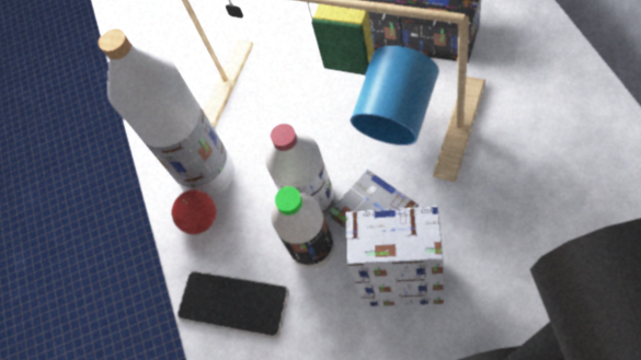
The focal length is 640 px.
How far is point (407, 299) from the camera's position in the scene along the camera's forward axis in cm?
77.9

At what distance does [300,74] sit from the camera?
0.985m

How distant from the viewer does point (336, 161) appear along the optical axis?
907 mm

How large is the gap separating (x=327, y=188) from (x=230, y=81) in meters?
0.273

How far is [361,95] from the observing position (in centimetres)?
77.8

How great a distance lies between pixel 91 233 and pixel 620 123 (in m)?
1.611

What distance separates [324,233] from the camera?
0.786m

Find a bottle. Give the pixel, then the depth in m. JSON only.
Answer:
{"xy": [299, 165], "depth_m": 0.753}

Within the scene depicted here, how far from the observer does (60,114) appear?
7.361ft

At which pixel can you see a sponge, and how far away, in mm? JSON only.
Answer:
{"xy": [343, 38], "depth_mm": 795}

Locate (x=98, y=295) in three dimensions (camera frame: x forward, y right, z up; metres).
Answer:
(1.899, -0.673, -0.352)

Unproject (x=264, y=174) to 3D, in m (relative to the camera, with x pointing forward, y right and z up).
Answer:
(0.918, -0.080, 0.008)

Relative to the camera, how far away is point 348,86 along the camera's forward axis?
960mm

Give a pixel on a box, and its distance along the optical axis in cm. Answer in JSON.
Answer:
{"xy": [415, 30], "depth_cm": 91.0}

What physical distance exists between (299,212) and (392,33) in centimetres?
34.3

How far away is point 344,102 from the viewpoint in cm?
94.9

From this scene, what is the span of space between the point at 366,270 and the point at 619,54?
656 mm
